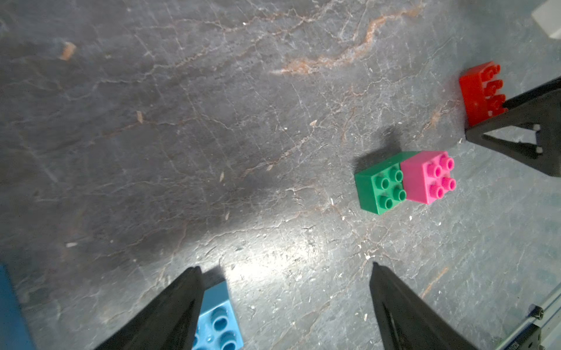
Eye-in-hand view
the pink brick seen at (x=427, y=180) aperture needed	3.7cm
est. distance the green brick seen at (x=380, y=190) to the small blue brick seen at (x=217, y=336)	14.4cm
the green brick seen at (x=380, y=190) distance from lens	15.5cm
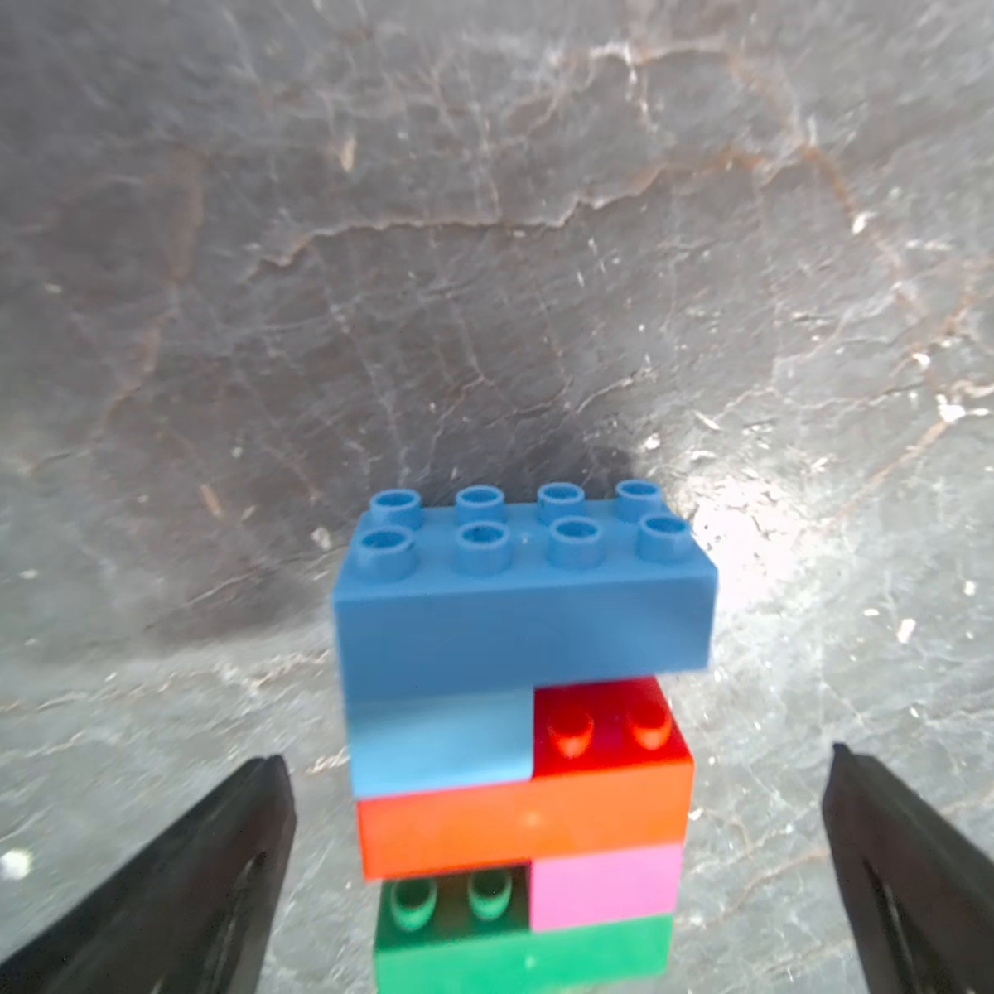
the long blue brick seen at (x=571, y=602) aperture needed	3.3cm
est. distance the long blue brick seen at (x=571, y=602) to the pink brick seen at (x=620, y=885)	6.4cm
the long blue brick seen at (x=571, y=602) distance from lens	8.9cm
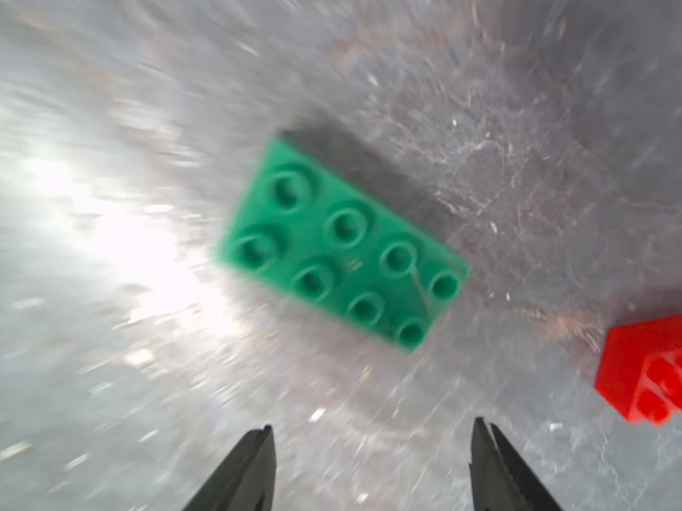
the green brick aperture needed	3.0cm
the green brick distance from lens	8.9cm
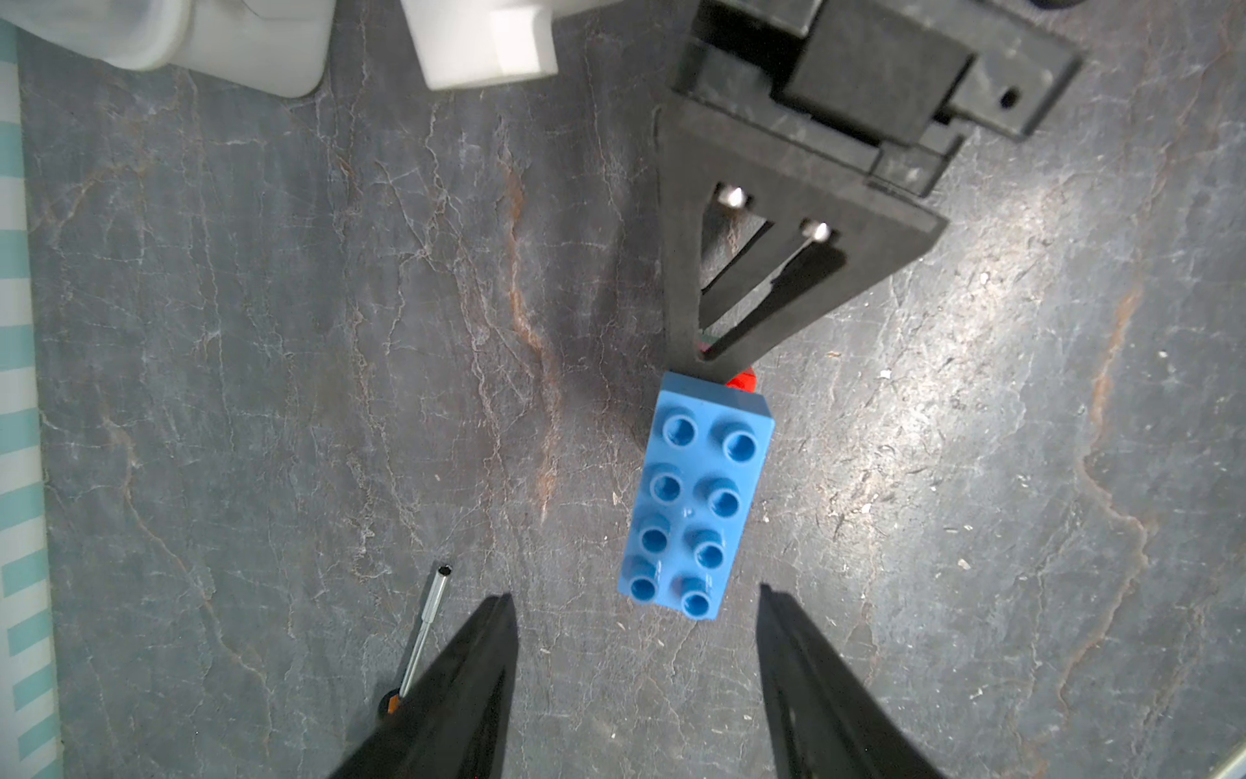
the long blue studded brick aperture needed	3.1cm
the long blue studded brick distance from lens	12.3cm
